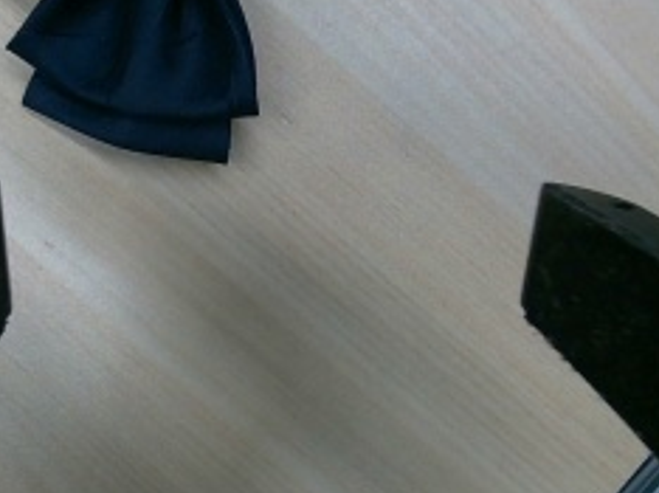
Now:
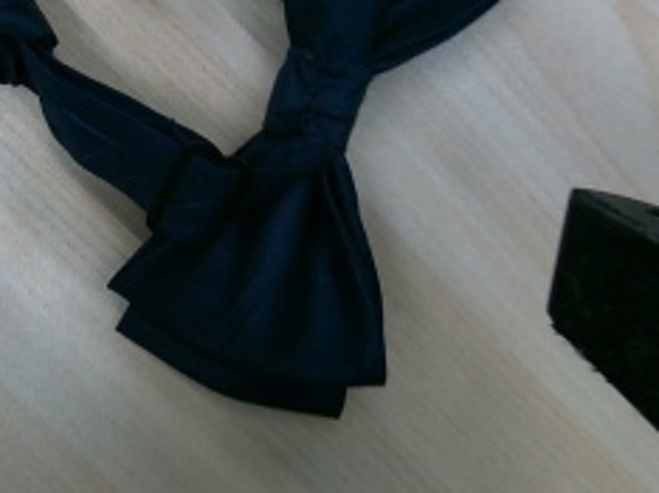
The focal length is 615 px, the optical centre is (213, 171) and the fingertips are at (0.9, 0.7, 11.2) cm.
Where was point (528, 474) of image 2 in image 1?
[417, 224]
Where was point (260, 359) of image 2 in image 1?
[147, 105]
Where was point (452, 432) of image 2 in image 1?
[342, 187]
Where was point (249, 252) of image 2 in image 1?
[130, 10]
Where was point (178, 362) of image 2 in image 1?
[80, 124]
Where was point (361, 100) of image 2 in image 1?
out of view
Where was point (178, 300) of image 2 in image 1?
[71, 59]
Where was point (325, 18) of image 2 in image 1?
out of view
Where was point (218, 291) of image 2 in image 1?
[106, 47]
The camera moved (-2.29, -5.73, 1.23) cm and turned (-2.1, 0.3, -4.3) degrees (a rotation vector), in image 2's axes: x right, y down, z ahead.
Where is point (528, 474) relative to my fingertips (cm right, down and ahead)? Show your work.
Match in image 1: (417, 224)
Lens distortion: small
Corrected for the turn = (417, 224) rotated by (2.1, -0.3, 4.3) degrees = (409, 216)
Parallax in y = 216 - 474 = -258 px
Pixels from centre = 216 - 171 = 45 px
Depth = (focal length × move down - pixels from centre × move ahead) / parallax = (615 × (-5.73) - 45 × 1.23) / (-258) = (-3523.95 - 55.35) / (-258) = -3579.3 / (-258) = 13.9 cm
Right of the camera = (x - centre x) × depth / focal length = (528 - 213) × 13.9 / 615 = 7.1 cm
Down from the camera = (y - centre y) × depth / focal length = (474 - 171) × 13.9 / 615 = 6.8 cm
Offset = (right, down, depth) - fingertips = (7.1, 6.8, 13.9) - (0.9, 0.7, 11.2) = (6.2, 6.1, 2.7) cm
Between the fingers? no
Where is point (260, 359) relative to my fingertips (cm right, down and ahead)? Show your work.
Match in image 1: (147, 105)
Lens distortion: small
Corrected for the turn = (147, 105) rotated by (2.1, -0.3, 4.3) degrees = (149, 77)
Parallax in y = 77 - 359 = -282 px
Pixels from centre = 77 - 171 = -94 px
Depth = (focal length × move down - pixels from centre × move ahead) / parallax = (615 × (-5.73) - (-94) × 1.23) / (-282) = (-3523.95 - (-115.62)) / (-282) = -3408.33 / (-282) = 12.1 cm
Right of the camera = (x - centre x) × depth / focal length = (260 - 213) × 12.1 / 615 = 0.9 cm
Down from the camera = (y - centre y) × depth / focal length = (359 - 171) × 12.1 / 615 = 3.7 cm
Offset = (right, down, depth) - fingertips = (0.9, 3.7, 12.1) - (0.9, 0.7, 11.2) = (0.0, 3.0, 0.9) cm
Between the fingers? no
